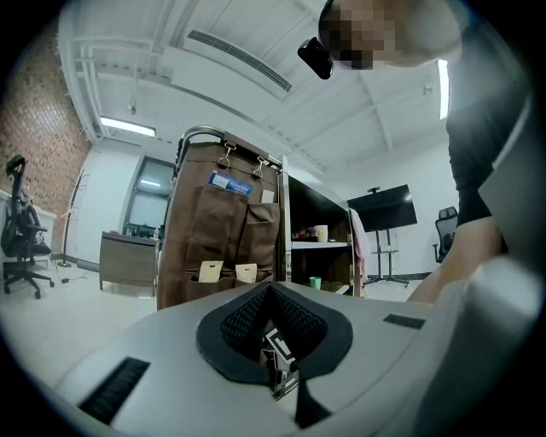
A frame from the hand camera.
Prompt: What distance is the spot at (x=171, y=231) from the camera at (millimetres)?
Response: The depth is 232 millimetres.

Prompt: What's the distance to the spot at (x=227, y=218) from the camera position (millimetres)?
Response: About 266 millimetres.

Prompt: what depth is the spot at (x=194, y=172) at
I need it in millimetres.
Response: Roughly 278 millimetres from the viewpoint.

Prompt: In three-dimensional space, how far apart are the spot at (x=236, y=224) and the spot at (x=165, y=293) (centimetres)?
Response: About 22.3 centimetres apart.

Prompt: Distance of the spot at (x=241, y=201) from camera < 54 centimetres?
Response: Yes

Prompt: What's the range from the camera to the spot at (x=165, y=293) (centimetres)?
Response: Roughly 20.3 centimetres.

